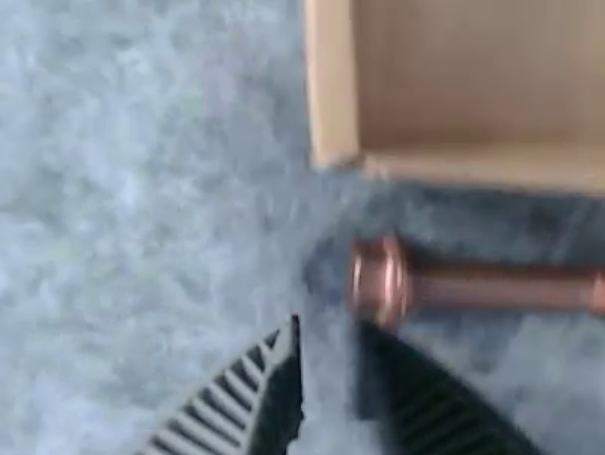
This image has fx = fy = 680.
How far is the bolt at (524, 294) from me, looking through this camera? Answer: About 12.1 centimeters.
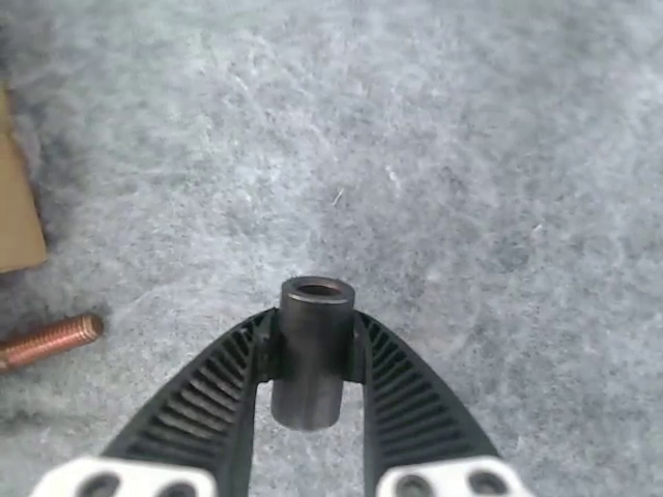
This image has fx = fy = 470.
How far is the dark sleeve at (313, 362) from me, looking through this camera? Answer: About 11.6 centimeters.
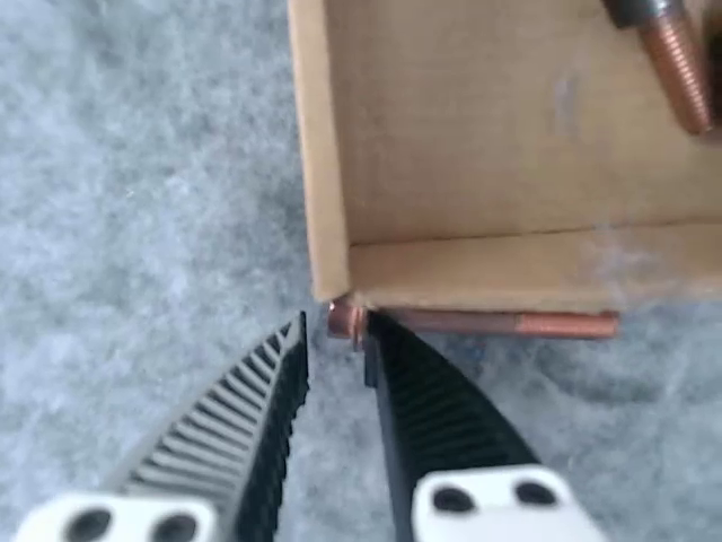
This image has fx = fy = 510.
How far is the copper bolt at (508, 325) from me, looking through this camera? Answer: About 11.5 centimeters.
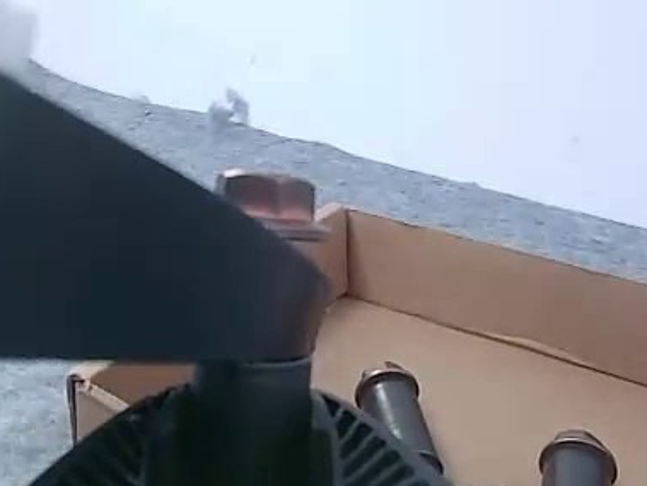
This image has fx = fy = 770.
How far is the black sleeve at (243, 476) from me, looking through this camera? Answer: About 10.8 centimeters.
